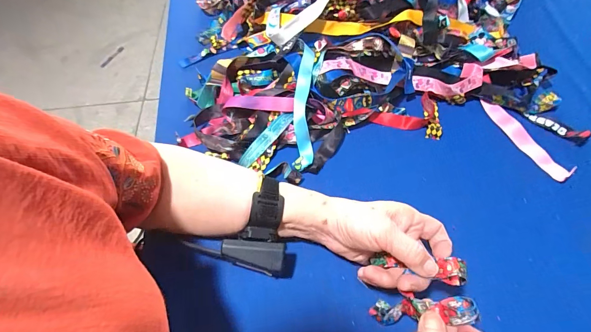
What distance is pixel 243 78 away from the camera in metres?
0.474

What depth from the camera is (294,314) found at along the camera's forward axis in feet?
1.099

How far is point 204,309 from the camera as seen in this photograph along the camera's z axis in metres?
0.335

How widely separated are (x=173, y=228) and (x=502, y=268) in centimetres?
40.1

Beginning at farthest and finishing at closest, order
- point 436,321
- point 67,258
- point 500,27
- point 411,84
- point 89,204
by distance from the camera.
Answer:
point 500,27 > point 411,84 > point 436,321 > point 89,204 > point 67,258

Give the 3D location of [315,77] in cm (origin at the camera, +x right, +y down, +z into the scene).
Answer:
(3.0, -13.5, 45.8)

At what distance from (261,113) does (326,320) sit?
29.0cm

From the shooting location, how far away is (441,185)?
1.378ft

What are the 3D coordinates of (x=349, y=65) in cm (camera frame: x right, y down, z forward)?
(8.3, -15.6, 46.5)

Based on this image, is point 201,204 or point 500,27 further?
point 500,27

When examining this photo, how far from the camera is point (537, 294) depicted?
1.121 feet

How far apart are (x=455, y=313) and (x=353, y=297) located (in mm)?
108

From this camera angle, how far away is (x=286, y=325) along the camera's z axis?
330 millimetres

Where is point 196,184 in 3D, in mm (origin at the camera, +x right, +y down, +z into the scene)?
(-116, 22, 350)

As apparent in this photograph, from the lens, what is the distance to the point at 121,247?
23.2cm

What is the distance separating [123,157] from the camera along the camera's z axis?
295mm

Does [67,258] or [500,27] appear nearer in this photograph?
[67,258]

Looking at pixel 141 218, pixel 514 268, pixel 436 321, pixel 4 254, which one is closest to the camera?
pixel 4 254

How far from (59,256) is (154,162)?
0.503ft

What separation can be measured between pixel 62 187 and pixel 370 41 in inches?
17.01

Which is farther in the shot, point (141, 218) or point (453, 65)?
point (453, 65)

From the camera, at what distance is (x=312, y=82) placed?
44.8 cm

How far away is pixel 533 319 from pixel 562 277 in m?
0.067
